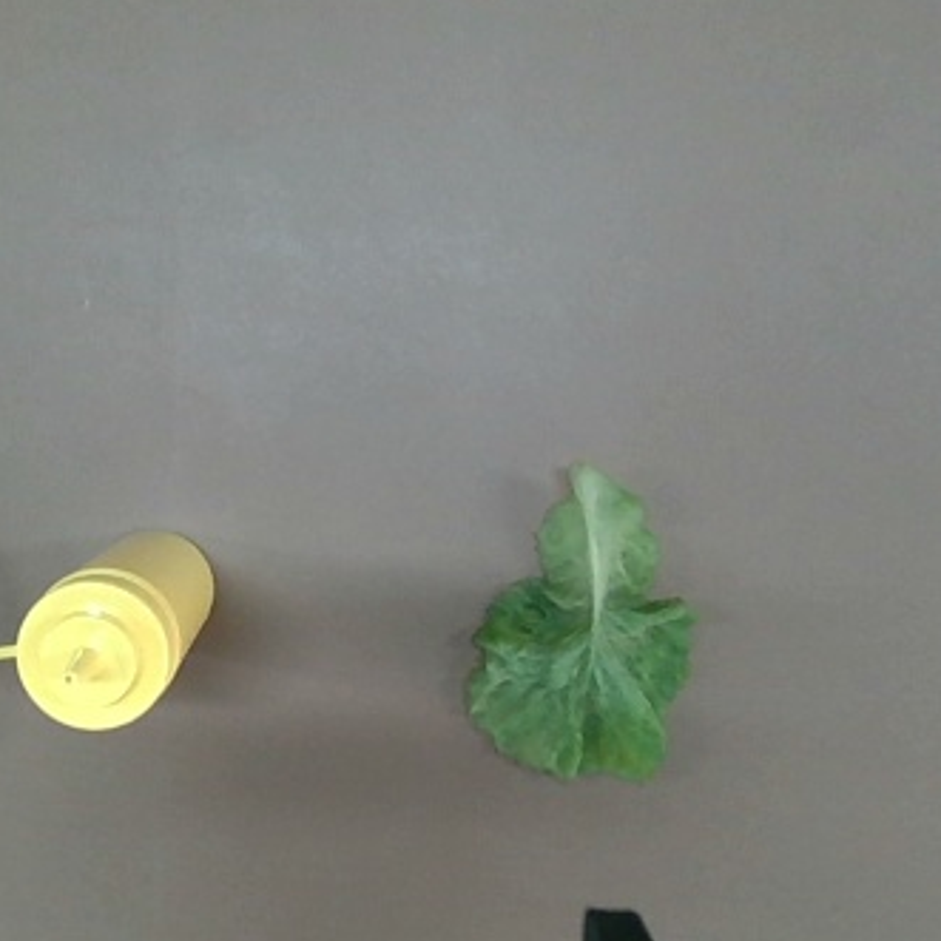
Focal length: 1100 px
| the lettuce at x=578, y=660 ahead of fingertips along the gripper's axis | 42 cm |
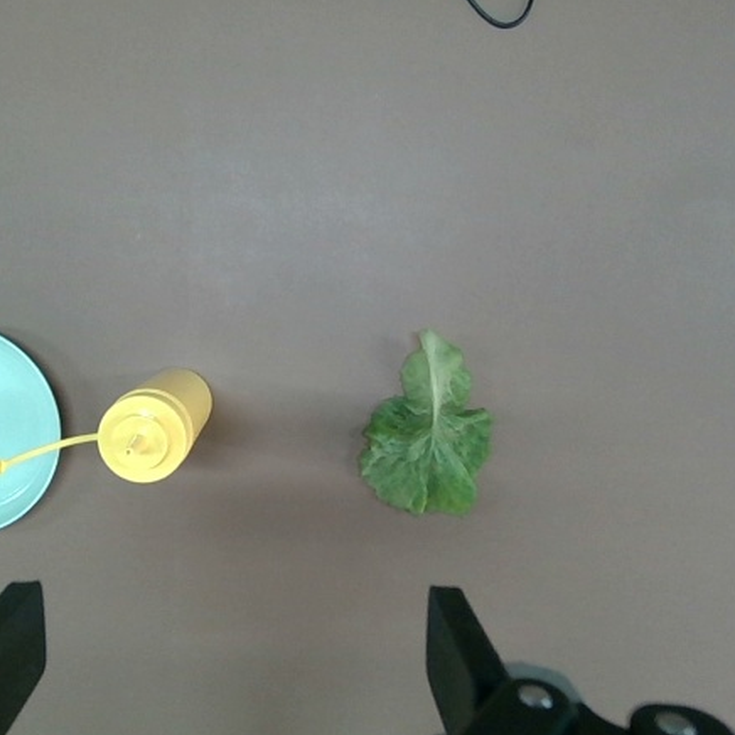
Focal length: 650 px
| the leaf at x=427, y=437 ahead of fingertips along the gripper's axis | 42 cm |
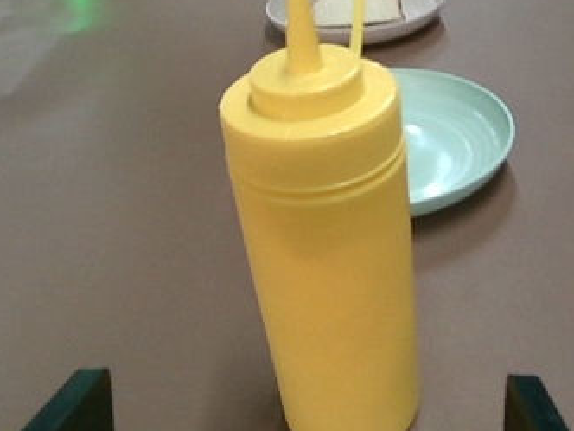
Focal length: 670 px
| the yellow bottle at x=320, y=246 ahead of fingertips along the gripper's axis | 6 cm |
